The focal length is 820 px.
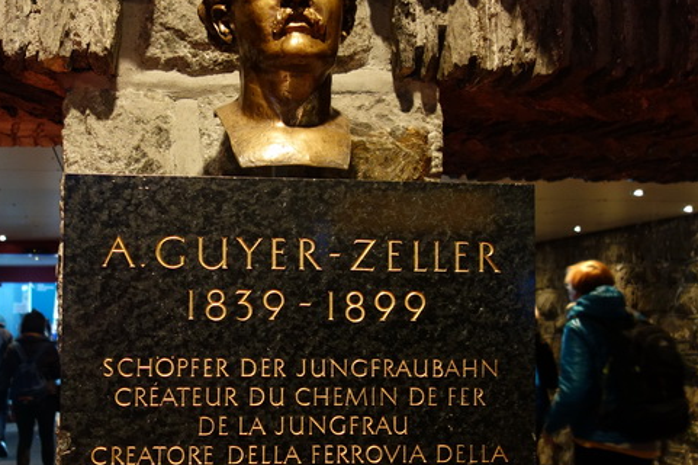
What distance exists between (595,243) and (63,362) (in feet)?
18.8

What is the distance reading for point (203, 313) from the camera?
1240 millimetres

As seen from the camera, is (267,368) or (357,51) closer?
(267,368)

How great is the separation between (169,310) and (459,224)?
0.48 metres

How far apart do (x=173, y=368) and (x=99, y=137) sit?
529 mm

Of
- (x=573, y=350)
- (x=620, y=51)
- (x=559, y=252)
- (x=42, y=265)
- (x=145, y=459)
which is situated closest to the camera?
(x=145, y=459)

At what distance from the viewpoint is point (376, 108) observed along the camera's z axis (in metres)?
1.65

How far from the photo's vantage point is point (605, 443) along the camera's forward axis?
288 centimetres

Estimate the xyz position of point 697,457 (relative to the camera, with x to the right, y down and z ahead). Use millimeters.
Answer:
(2070, 1349, 5127)

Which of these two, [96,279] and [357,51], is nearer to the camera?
[96,279]

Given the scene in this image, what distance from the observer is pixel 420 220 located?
4.32 feet

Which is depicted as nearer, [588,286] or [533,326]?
[533,326]

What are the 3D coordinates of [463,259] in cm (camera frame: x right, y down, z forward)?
(18, 4, 133)

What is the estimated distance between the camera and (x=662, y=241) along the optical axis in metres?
5.61

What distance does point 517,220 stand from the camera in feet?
4.42

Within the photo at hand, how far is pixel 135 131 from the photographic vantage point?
1532mm

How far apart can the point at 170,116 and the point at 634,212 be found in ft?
13.9

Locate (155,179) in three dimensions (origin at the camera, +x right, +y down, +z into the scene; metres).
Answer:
(-0.30, -0.08, 1.24)

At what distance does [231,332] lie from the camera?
4.09 feet

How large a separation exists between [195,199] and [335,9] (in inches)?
18.0

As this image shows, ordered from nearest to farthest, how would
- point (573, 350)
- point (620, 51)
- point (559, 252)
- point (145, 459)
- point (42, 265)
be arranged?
point (145, 459) < point (620, 51) < point (573, 350) < point (559, 252) < point (42, 265)

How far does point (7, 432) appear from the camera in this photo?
9263 mm

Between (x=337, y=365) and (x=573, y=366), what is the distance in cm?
193
